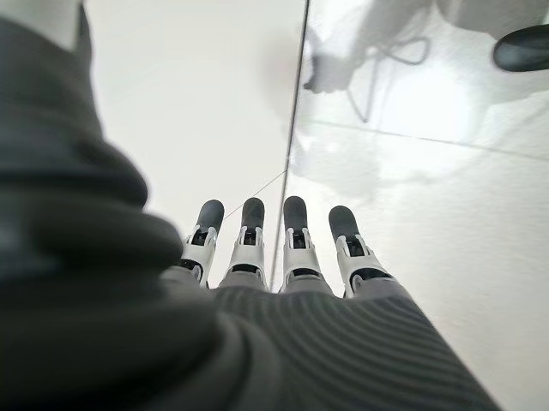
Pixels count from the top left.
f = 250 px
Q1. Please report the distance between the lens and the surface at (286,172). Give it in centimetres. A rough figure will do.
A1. 60 centimetres.

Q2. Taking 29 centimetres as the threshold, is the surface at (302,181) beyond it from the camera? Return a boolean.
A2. true

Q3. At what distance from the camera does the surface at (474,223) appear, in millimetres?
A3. 476 millimetres or so.

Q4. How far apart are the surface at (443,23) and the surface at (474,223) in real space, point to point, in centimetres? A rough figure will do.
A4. That's roughly 35 centimetres.

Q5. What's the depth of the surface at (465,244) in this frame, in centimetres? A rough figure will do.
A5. I'd say 50 centimetres.

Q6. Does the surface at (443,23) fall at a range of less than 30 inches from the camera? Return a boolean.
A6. true

